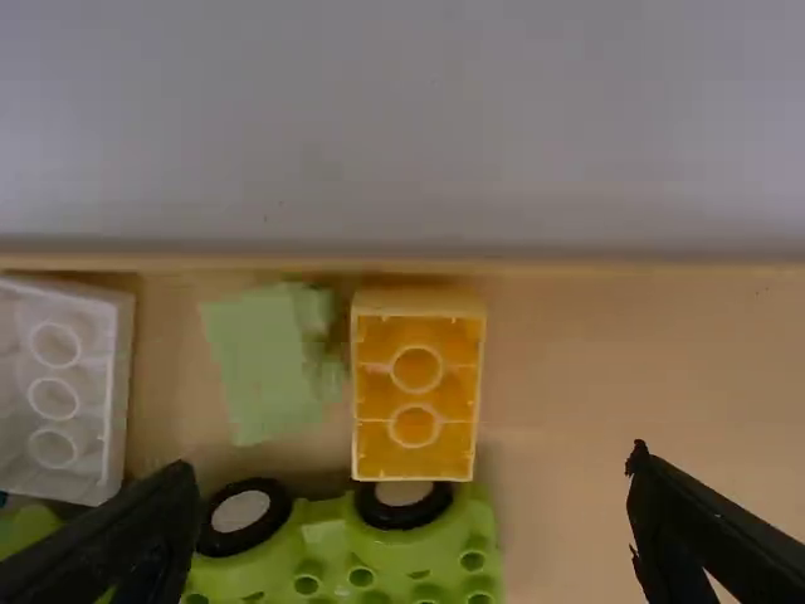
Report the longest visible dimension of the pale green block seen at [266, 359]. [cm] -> 4.1 cm
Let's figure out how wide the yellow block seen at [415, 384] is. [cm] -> 3.2 cm
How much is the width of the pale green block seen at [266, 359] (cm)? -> 2.9 cm
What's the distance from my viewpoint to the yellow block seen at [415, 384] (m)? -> 0.125 m
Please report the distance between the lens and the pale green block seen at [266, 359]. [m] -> 0.129 m
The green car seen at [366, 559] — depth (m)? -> 0.138 m
